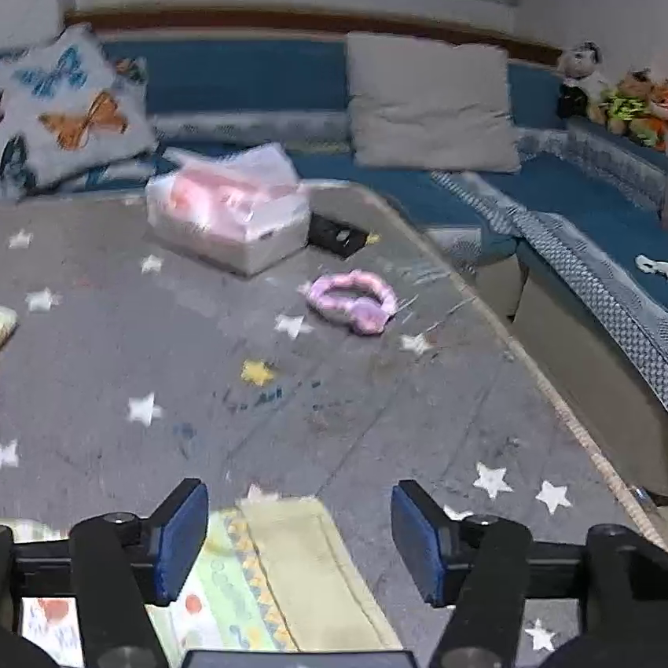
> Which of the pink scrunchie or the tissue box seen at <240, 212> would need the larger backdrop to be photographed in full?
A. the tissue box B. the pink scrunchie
A
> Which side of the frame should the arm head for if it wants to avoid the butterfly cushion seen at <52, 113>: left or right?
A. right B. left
A
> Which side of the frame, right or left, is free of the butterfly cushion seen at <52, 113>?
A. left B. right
B
